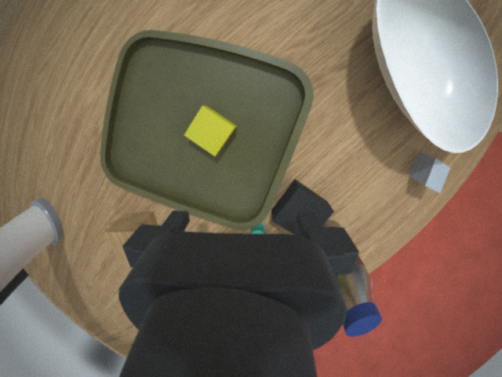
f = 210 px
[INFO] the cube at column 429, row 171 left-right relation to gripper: Right.
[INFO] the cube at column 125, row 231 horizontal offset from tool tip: Left: 128 millimetres.
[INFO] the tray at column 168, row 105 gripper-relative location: Left: 79 millimetres, up: 80 millimetres, forward: 78 millimetres.
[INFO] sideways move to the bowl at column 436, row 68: Right: 225 millimetres.
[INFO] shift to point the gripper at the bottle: Right: 88 millimetres, down: 53 millimetres.
